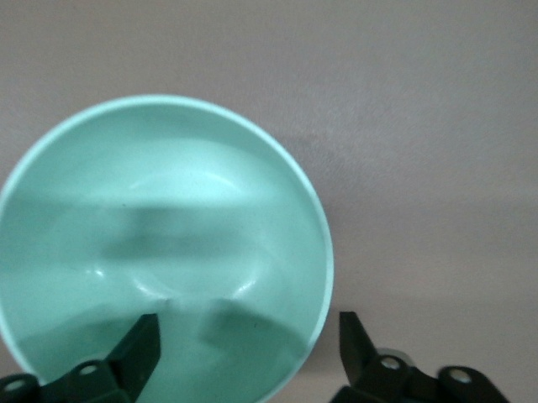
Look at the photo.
The green bowl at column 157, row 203 lies to the gripper's left.
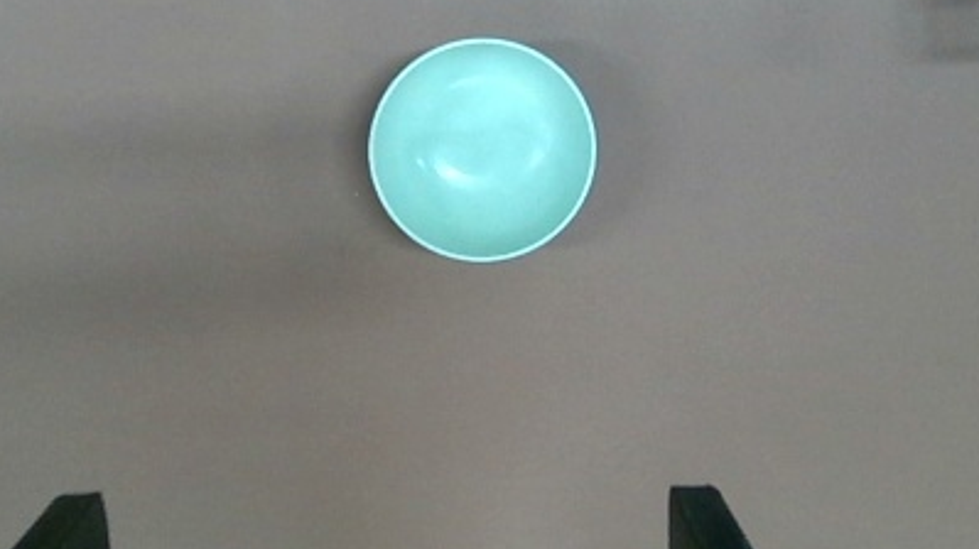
The green bowl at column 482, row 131 lies to the gripper's right.
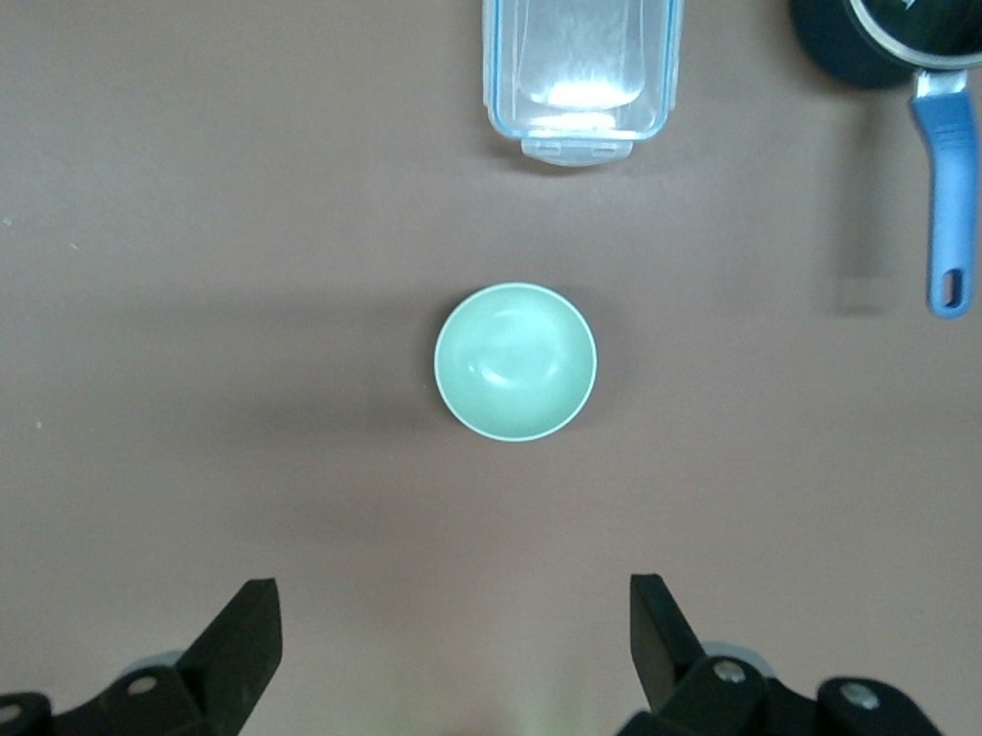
The green bowl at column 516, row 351 lies to the gripper's right.
